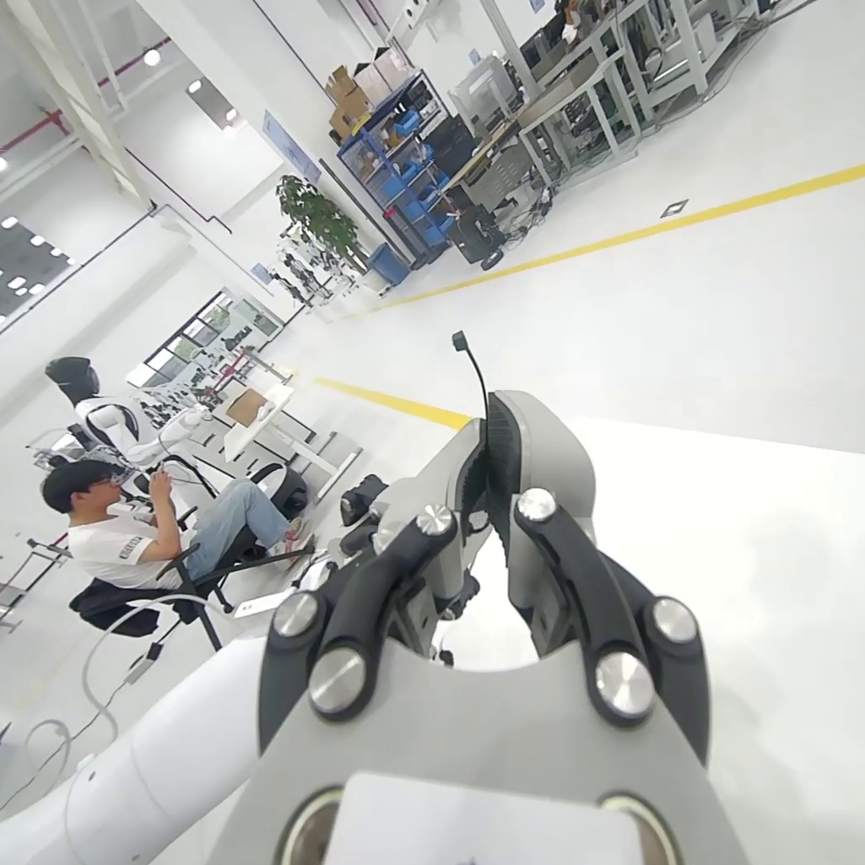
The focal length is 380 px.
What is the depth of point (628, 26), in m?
2.81
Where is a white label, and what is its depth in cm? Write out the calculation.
Location: (402, 832)
Edges: (334, 831), (636, 831)
Span in pixels = 636 - 334 = 302 px
Physical span ≈ 3.6 cm
Depth = focal length × physical span / span in pixels = 380 × 3.6 / 302 = 4.5 cm
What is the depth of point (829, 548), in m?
0.32
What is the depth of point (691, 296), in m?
1.67
